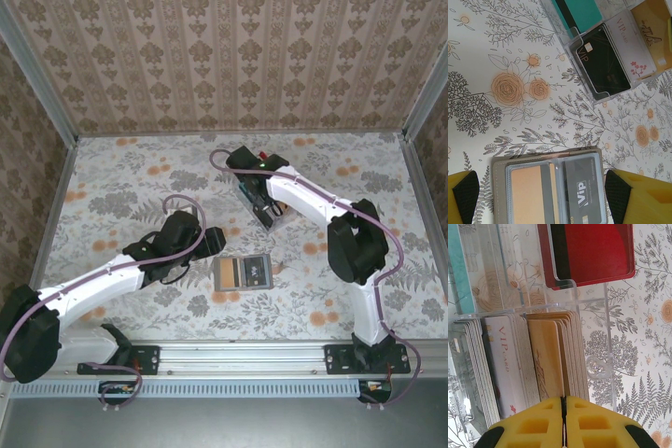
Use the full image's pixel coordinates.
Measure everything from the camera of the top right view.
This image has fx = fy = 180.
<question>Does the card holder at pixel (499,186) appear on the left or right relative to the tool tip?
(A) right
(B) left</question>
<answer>(B) left</answer>
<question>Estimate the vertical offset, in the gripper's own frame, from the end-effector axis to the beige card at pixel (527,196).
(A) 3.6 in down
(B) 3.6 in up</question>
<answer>(A) 3.6 in down</answer>
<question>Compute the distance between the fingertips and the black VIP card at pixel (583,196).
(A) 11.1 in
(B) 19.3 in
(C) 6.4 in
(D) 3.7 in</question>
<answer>(C) 6.4 in</answer>
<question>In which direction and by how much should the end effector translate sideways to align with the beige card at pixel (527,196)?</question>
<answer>0.5 in left</answer>
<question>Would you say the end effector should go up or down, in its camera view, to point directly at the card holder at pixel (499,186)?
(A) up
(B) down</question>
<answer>(B) down</answer>
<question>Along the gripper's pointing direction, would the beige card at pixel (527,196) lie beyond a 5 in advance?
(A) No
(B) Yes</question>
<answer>(A) No</answer>
